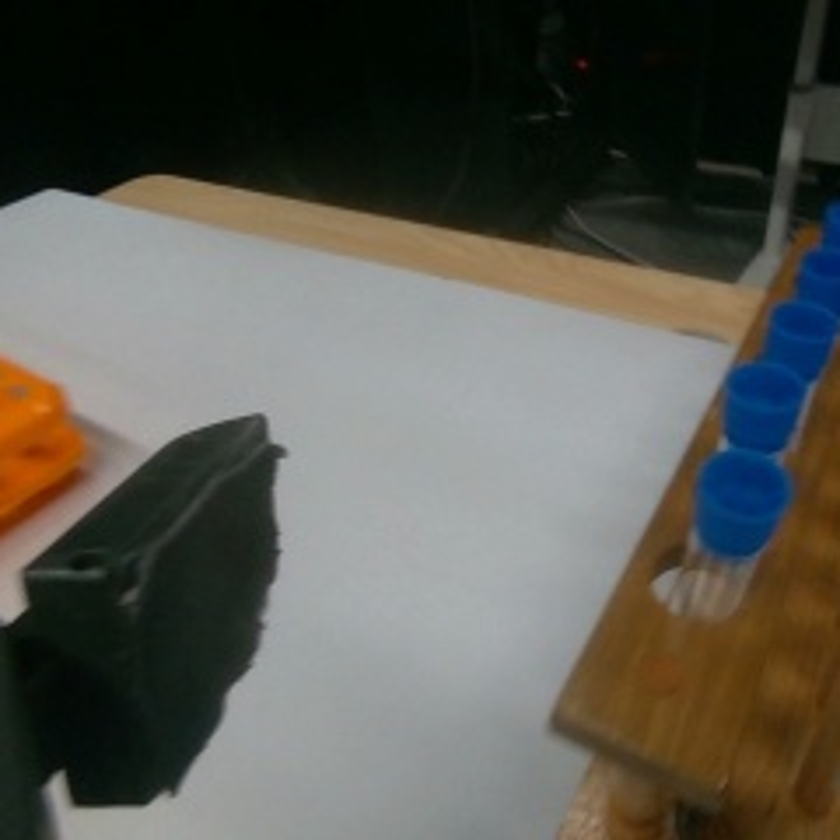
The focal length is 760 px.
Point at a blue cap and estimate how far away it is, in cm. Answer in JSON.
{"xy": [743, 488], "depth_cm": 14.1}
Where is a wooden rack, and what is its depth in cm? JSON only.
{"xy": [719, 708], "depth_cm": 14.7}
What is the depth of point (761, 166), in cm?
207.1
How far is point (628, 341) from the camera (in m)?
0.401
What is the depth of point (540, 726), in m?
0.237
